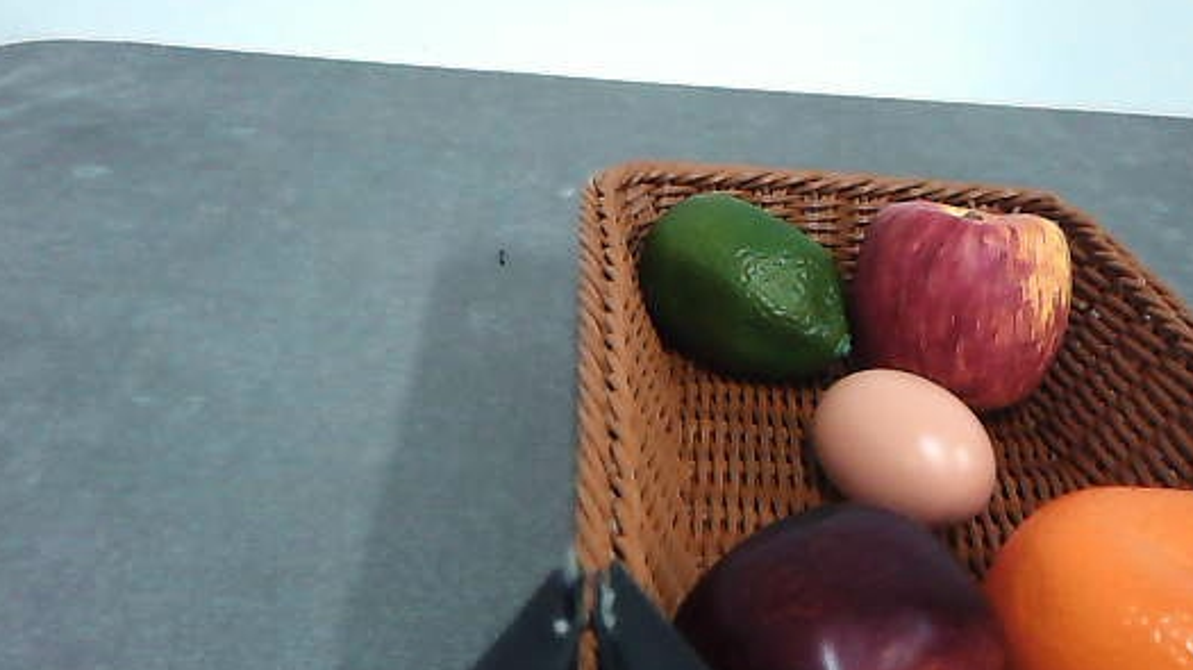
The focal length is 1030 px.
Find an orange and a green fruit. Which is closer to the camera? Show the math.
Orange: pixel (1141, 600), depth ~ 21.3 cm
Green fruit: pixel (741, 289), depth ~ 35.1 cm
Comparison: 21.3 < 35.1
Closer: orange
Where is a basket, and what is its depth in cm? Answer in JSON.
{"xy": [691, 459], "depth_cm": 34.0}
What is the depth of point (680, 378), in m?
0.38
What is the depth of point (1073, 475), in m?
0.34
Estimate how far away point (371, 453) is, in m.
0.34
